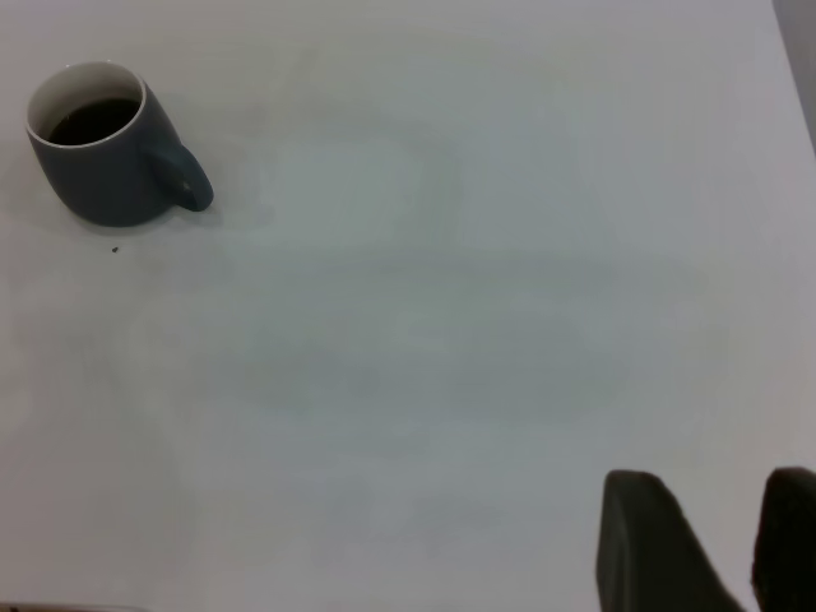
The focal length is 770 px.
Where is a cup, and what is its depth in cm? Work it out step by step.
Pixel: (109, 172)
Endpoints: (55, 190), (167, 117)
Size in the image = √((167 − 55)² + (190 − 117)²) = 134 px
Physical size ≈ 9.6 cm
Depth = focal length × physical size ÷ size in the image = 770 × 9.6 ÷ 134 = 55.2 cm
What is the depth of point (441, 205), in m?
0.59
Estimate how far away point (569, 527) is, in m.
0.47
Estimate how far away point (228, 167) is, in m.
0.60
